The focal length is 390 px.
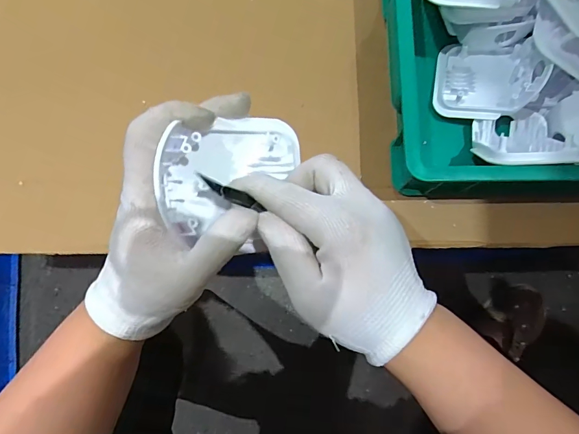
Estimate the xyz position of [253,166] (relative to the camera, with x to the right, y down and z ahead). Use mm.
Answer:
(-23, -33, 263)

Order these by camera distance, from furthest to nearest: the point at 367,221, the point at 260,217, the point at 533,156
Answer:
1. the point at 533,156
2. the point at 260,217
3. the point at 367,221

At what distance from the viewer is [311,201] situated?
0.218 m

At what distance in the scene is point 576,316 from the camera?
2.345 ft

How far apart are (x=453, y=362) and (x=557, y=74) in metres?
0.334

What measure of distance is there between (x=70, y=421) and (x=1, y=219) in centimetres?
26.7

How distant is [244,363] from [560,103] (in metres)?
0.650

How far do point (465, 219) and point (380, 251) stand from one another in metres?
0.218

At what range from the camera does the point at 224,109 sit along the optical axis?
9.94 inches

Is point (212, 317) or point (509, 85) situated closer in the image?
point (509, 85)

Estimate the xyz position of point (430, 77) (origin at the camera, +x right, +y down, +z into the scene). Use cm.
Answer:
(15.0, -14.8, 40.1)

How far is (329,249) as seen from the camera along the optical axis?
20.9 cm

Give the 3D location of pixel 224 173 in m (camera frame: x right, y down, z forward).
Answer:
(-0.041, -0.028, 0.257)

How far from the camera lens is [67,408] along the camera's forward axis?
244 mm

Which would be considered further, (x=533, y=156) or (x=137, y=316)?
(x=533, y=156)

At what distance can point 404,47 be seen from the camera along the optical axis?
0.333 metres

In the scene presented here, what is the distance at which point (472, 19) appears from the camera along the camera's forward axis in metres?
0.377

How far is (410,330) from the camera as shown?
0.690 ft

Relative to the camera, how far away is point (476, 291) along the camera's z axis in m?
0.737

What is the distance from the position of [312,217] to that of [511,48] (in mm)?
310

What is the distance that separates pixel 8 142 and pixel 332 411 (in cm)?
64.9

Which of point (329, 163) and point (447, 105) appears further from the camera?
point (447, 105)

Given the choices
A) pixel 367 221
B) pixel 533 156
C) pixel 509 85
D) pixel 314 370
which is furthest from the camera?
pixel 314 370
